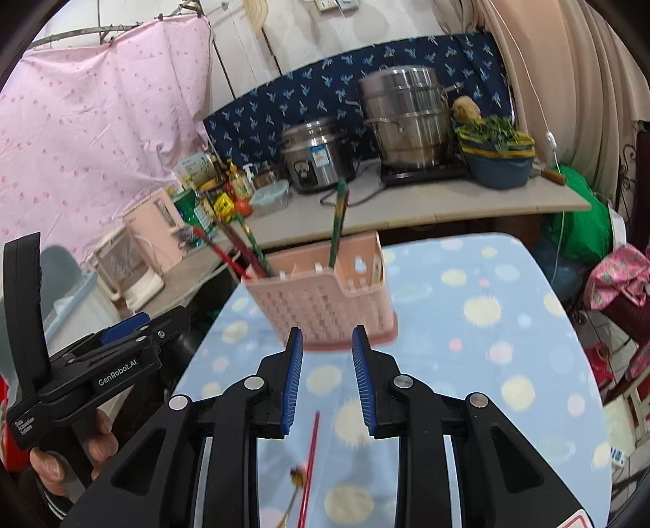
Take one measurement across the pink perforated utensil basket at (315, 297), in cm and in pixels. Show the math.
Physical size ≈ 15.8 cm
Opposite edges: (308, 245), (330, 350)
Apparent size = √((330 − 308)² + (350 − 245)²) = 107 px
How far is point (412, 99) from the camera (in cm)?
54.1
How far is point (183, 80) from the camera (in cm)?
78.5
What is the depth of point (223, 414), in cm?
6.0
